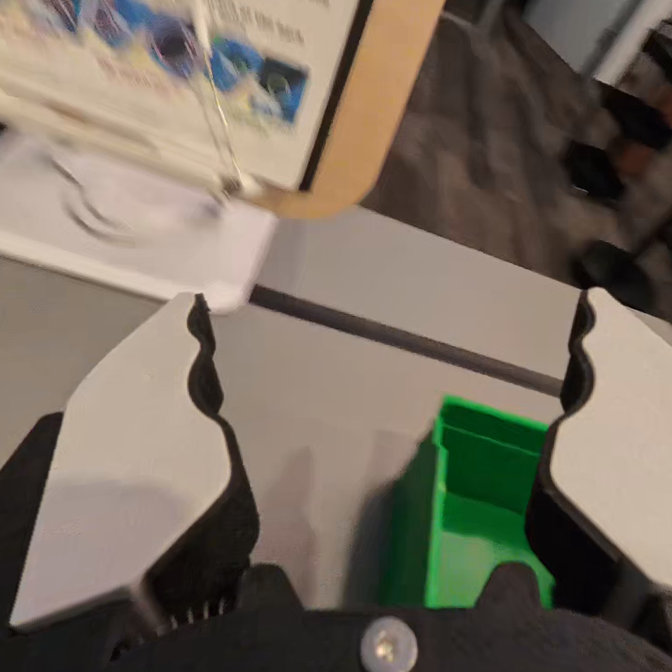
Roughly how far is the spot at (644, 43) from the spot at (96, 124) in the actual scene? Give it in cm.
roughly 249.9 cm

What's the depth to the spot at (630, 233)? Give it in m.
2.225 m or so.

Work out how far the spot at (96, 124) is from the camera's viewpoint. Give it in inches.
The depth is 11.0 in.

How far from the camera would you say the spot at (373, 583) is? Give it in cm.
Roughly 31.9 cm from the viewpoint.

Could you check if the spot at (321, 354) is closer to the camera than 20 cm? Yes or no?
no

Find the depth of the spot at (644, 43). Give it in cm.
190.8 cm.

